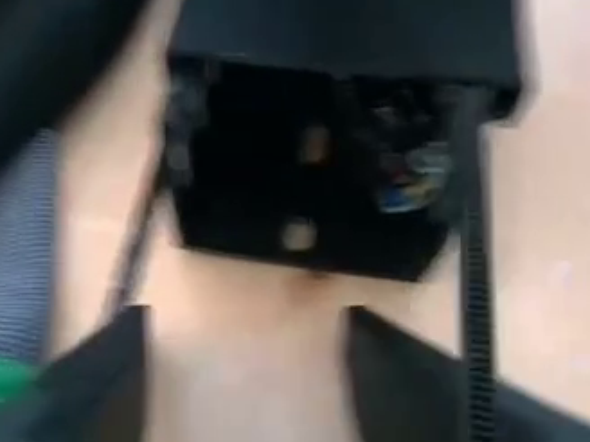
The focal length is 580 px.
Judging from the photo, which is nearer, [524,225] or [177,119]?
[177,119]

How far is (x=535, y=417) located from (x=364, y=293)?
0.049 meters

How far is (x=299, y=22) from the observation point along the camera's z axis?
0.287ft

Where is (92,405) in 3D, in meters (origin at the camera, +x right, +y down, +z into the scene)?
(-0.024, 0.022, 0.066)

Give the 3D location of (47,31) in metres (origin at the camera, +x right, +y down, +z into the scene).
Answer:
(-0.059, -0.045, 0.132)

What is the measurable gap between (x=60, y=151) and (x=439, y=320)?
0.089m

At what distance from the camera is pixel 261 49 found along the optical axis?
84mm

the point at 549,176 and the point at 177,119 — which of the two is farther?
the point at 549,176

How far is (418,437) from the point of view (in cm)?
8.4

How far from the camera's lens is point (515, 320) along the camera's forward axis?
115 mm

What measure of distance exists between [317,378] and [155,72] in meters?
0.086

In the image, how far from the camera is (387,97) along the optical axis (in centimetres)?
8.7

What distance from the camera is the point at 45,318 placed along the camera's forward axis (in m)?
0.103

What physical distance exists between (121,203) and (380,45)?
6.5 cm

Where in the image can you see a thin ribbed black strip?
(481,304)

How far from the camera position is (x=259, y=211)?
0.352 ft

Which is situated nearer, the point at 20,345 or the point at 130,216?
the point at 20,345

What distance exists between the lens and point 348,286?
11.6 centimetres
